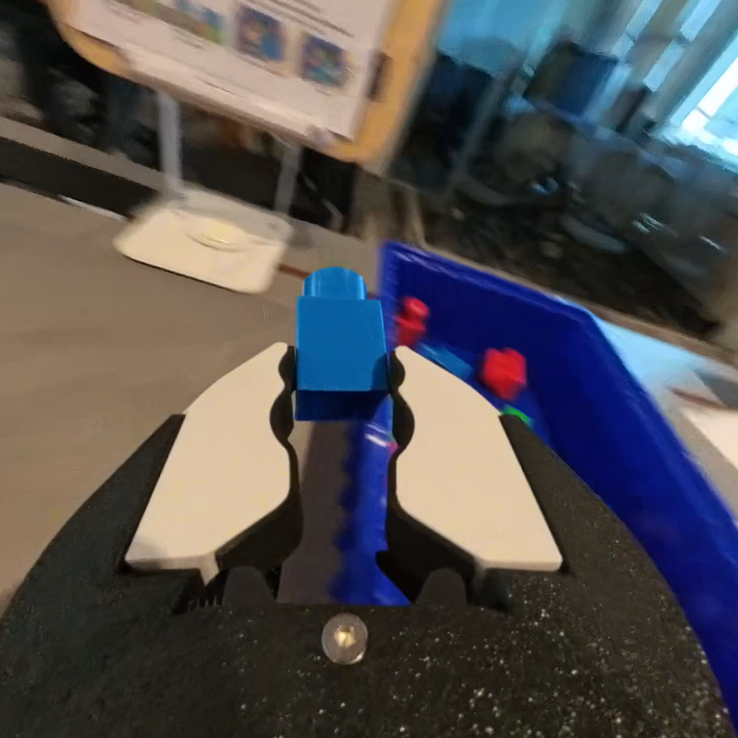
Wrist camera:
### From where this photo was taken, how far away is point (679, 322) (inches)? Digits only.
135.9

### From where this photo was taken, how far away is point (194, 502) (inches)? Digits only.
2.7

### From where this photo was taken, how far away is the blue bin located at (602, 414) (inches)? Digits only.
15.6

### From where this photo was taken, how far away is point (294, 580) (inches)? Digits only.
9.5

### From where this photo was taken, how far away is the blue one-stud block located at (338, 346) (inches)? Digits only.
5.1

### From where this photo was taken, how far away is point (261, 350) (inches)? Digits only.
15.0

